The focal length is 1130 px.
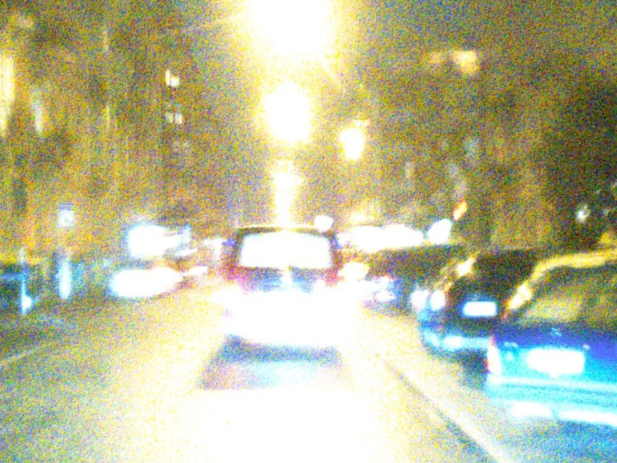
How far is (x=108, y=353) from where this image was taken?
1718cm

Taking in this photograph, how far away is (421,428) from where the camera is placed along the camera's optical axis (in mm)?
9812

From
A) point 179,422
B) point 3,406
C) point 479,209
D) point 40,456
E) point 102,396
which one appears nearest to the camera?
point 40,456

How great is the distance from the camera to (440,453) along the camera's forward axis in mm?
8589

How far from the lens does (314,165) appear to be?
65.0 metres

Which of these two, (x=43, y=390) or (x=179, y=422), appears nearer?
(x=179, y=422)

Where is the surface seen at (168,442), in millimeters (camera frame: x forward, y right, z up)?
(9050, -1133, -1623)

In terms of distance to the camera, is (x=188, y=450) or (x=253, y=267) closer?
(x=188, y=450)

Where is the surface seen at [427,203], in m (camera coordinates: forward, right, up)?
(63.90, 6.75, 1.51)

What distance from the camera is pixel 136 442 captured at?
9255 millimetres

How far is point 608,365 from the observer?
27.6 ft

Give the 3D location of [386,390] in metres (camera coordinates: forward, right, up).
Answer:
(13.12, 0.91, -1.76)

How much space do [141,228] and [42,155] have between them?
24.7 meters

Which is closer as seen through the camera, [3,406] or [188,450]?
[188,450]

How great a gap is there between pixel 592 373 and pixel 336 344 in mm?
8477

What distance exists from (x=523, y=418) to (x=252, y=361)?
8189 millimetres

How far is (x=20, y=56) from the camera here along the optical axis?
34.4 metres

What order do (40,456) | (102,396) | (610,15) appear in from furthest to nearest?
1. (610,15)
2. (102,396)
3. (40,456)

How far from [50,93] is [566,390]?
105ft

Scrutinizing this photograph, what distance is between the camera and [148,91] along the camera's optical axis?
69886 mm

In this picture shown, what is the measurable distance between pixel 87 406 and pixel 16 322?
14.1 meters

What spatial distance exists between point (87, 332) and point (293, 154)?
144ft

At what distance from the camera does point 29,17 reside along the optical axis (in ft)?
106
